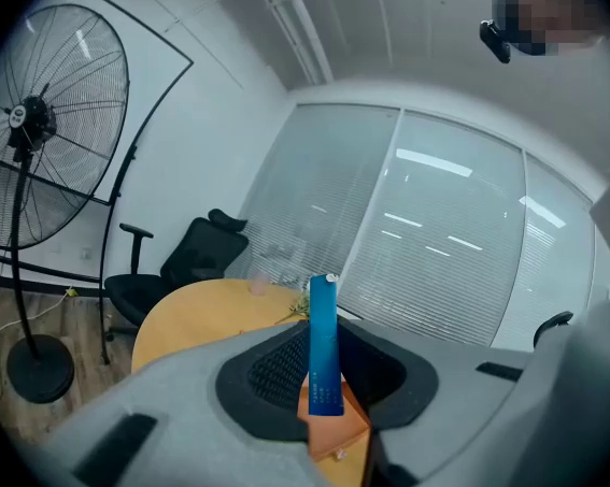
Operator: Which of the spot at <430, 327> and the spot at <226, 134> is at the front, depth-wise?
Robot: the spot at <430, 327>
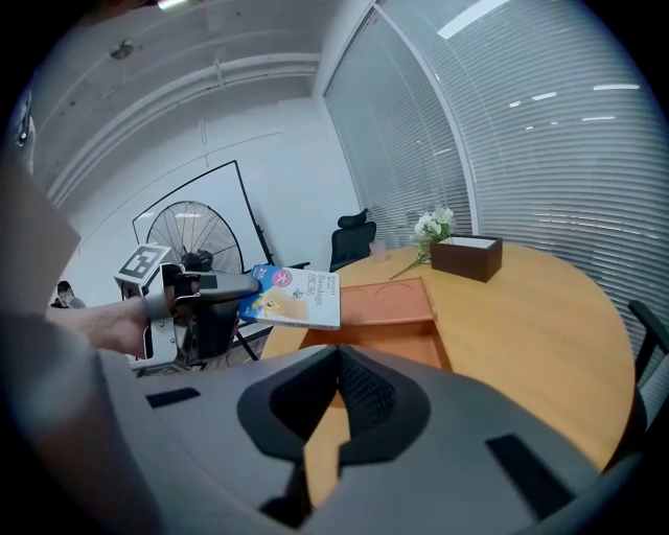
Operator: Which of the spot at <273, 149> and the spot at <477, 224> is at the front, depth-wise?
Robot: the spot at <477, 224>
